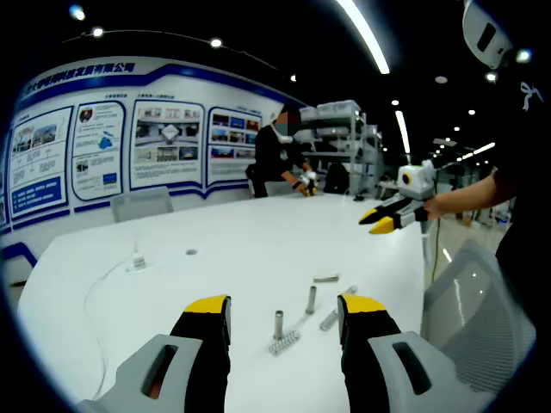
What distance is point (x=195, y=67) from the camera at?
Estimated at 1655 mm.

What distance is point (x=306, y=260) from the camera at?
Estimated at 494 mm.

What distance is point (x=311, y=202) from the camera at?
Estimated at 1353 mm.

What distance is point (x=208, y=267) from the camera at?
Estimated at 432 mm.

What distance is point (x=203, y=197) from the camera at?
Estimated at 2262 mm.

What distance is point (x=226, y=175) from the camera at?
Estimated at 2473 mm.

